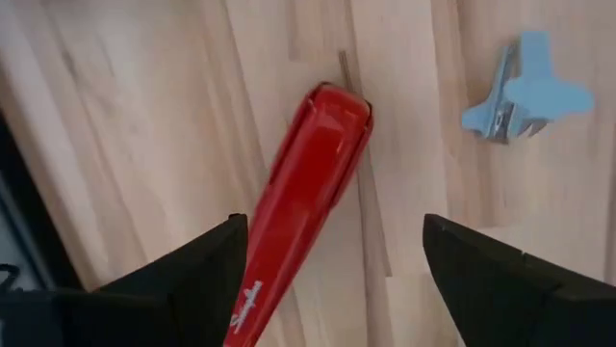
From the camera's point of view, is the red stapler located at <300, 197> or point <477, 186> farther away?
Point <477, 186>

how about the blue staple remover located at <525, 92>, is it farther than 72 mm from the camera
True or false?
True

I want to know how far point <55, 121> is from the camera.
219 mm

